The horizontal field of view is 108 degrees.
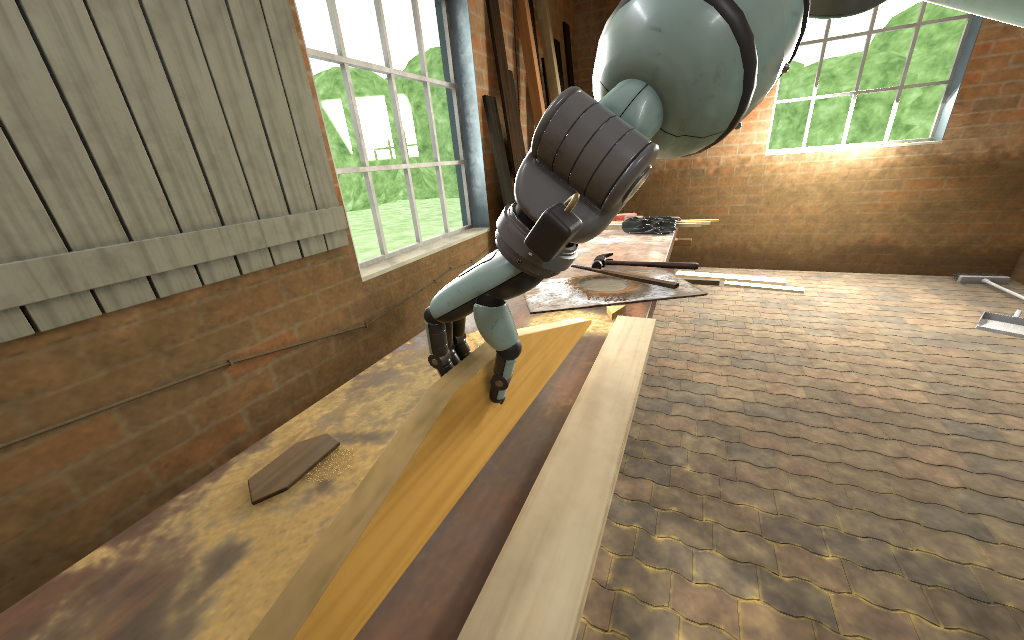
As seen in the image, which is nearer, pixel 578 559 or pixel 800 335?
pixel 578 559

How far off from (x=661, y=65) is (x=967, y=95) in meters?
4.170

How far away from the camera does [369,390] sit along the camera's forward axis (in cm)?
62.3

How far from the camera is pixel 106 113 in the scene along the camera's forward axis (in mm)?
798

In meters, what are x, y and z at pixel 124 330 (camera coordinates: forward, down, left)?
(0.874, 0.024, 0.903)

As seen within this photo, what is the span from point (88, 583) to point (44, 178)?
82.8cm

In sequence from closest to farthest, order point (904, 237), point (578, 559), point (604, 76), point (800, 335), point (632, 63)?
point (632, 63)
point (604, 76)
point (578, 559)
point (800, 335)
point (904, 237)

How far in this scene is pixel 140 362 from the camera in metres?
0.906

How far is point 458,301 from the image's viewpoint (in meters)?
0.299

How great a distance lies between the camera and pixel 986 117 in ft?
8.631

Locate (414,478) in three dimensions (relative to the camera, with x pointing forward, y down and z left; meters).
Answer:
(0.264, 0.111, 0.069)

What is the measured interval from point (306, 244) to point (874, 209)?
411.9 cm

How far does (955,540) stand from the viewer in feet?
3.638

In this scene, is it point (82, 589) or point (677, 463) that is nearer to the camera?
point (82, 589)

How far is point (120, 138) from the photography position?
821mm

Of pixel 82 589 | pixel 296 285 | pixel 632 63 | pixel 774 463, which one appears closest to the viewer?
pixel 632 63

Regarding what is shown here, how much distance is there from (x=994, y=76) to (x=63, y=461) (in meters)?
4.984

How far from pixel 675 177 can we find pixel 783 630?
349.1 cm

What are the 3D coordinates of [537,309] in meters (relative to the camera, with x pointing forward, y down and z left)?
(0.884, -0.025, -0.060)

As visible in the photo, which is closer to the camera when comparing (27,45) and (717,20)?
(717,20)

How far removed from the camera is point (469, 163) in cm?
228.2

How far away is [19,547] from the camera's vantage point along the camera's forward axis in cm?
76.3

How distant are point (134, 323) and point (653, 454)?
5.511 ft
